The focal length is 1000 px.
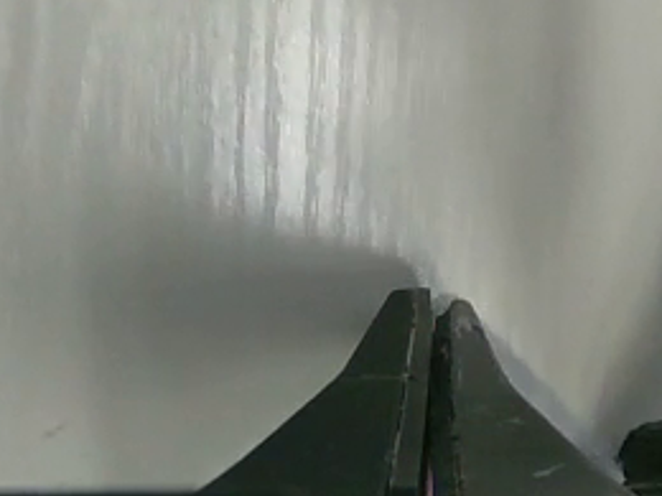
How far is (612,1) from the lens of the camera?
15.2 cm

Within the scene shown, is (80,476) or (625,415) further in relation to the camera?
(625,415)

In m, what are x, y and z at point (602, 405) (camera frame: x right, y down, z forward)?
(0.048, 0.028, 0.173)

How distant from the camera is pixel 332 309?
14.6cm

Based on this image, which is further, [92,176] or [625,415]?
[625,415]

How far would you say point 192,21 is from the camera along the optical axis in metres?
0.13

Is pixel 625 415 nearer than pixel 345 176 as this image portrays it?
No

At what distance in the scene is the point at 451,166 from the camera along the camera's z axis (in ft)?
0.48

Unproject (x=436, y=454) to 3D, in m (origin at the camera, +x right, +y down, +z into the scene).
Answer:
(0.010, 0.018, 0.090)

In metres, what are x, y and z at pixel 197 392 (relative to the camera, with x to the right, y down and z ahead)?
(-0.018, 0.020, 0.141)

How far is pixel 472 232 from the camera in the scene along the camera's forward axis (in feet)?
0.50

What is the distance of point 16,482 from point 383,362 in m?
0.05

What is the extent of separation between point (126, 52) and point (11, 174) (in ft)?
0.07

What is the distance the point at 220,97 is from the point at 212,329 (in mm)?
32

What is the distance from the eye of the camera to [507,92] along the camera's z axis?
0.487 feet

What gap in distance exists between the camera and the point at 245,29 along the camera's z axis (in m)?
0.13

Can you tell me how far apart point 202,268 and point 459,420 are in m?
0.05

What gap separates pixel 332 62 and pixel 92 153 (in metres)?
0.03

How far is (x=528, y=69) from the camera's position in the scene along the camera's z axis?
0.489ft

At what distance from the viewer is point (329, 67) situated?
5.34 inches
